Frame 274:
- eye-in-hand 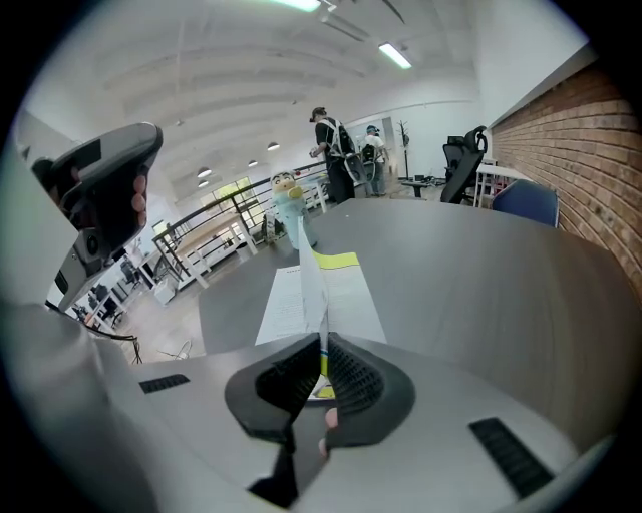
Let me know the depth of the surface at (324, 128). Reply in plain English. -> Approximately 64.3 inches.
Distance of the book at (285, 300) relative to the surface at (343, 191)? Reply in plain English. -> About 91.8 inches.
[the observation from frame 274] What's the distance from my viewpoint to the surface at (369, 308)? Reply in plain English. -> It's about 8.6 inches away.
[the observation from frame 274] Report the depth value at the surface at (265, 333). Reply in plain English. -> That's 8.5 inches.
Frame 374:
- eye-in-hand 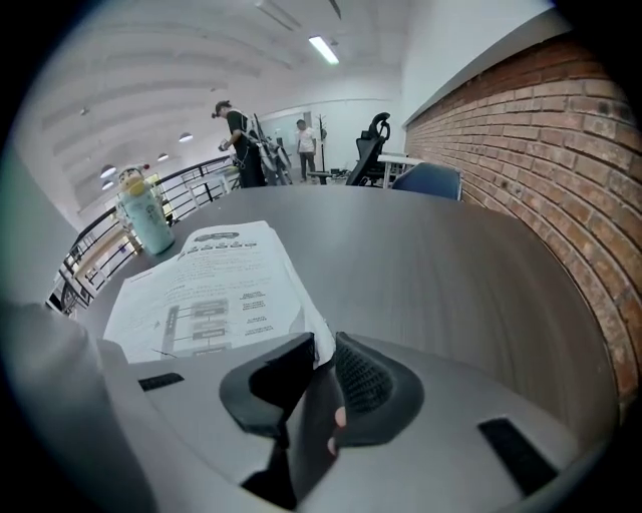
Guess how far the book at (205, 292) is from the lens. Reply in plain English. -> Depth: 6.2 inches.
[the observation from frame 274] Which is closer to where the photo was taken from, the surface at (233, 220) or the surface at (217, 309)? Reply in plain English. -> The surface at (217, 309) is closest.
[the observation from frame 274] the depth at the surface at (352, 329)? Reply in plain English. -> Approximately 7.8 inches.
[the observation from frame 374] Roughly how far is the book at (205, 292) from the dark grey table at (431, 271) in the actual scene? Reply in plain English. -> It's about 11.4 inches.
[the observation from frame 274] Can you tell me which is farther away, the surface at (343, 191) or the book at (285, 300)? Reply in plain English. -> Looks like the surface at (343, 191).
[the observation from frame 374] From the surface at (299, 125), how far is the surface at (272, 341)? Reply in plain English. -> Just about 174.1 inches.
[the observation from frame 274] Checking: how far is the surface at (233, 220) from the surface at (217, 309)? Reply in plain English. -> ~57.4 inches
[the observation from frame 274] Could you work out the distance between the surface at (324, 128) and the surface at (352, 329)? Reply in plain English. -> It comes to 90.8 inches.
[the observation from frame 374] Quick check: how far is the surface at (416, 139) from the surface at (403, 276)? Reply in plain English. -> Close to 120.3 inches.
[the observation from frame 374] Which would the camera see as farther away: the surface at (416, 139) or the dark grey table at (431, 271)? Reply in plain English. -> My answer is the surface at (416, 139).
